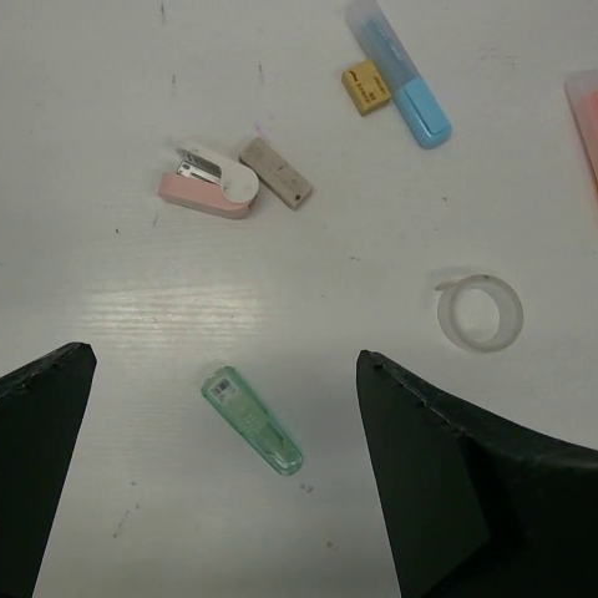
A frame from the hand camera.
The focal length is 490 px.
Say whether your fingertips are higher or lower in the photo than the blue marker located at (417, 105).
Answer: The fingertips are lower in the photo.
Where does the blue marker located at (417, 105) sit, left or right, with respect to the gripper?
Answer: The blue marker located at (417, 105)? right.
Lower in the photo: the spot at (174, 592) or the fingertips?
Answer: The spot at (174, 592) is lower in the photo.
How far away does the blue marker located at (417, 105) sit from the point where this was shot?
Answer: Approximately 33.5 centimetres.
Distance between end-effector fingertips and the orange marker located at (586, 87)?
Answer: Roughly 35.7 centimetres.
